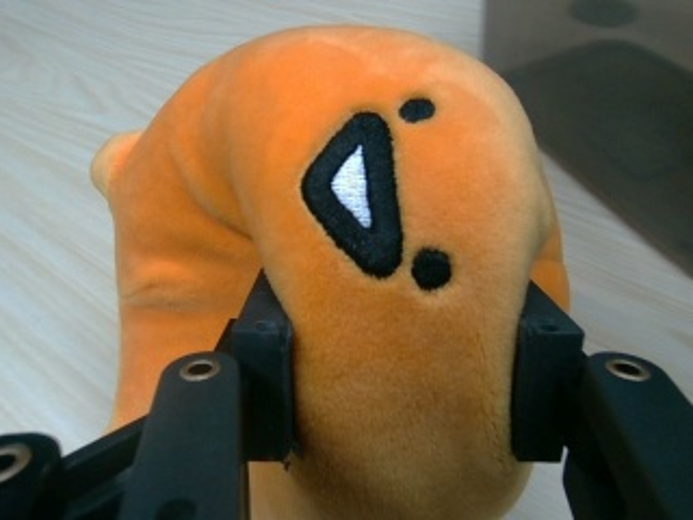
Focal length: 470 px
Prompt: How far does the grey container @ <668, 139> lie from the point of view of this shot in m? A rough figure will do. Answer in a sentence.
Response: The distance between the lens and the grey container @ <668, 139> is 0.25 m.

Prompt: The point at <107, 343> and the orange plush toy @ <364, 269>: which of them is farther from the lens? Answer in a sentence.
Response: Between the point at <107, 343> and the orange plush toy @ <364, 269>, the greater distance from the camera belongs to the point at <107, 343>.

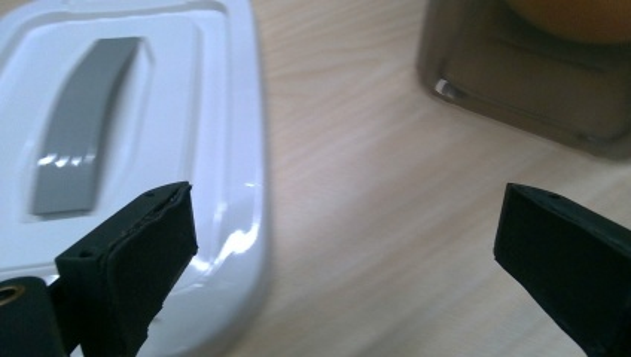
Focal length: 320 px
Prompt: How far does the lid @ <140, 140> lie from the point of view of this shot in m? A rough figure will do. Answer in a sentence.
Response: The distance between the lens and the lid @ <140, 140> is 0.17 m.

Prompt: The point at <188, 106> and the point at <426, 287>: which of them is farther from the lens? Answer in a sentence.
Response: Between the point at <188, 106> and the point at <426, 287>, the greater distance from the camera belongs to the point at <188, 106>.

